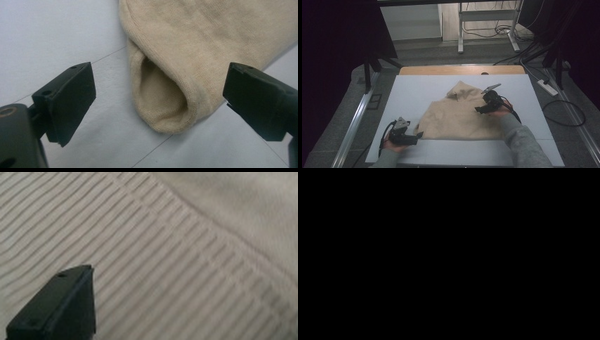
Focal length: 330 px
Which has the lower depth value, the point at x=54, y=240 or the point at x=216, y=331? Answer in a sentence.
I'd say the point at x=216, y=331.
Along the viewing direction, how far away is the point at x=150, y=244? Tell me briefly.
Estimated at 153 millimetres.
Roughly how far is the point at x=105, y=223 from the point at x=54, y=240 in the actual scene? Tell me briefly.
Straight line: 26 millimetres.
Does the gap between the lens and the point at x=159, y=262 exceed 68 millimetres?
Yes.
